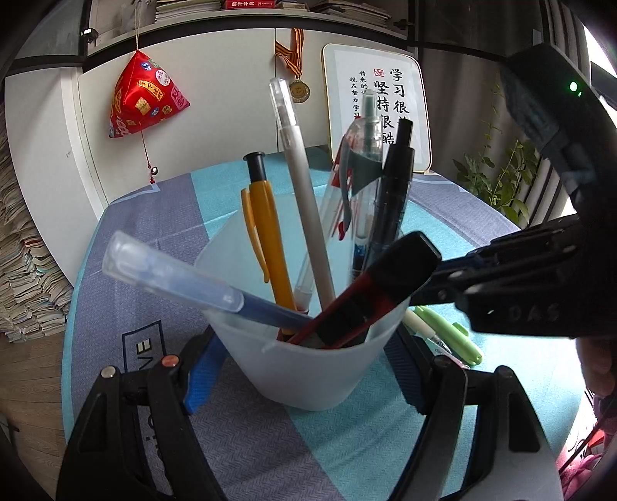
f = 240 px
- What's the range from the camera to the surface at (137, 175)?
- It's roughly 46 cm from the lens.
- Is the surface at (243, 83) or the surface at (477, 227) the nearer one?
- The surface at (477, 227), by the look of it.
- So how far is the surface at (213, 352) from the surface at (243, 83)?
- Roughly 61 cm.
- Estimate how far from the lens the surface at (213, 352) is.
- Roughly 8 cm from the viewpoint.
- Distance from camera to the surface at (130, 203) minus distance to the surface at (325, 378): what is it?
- Around 23 cm, I think.
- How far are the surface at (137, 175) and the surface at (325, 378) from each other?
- 64 cm or so.
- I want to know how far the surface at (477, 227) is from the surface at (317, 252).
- I'd say 28 cm.
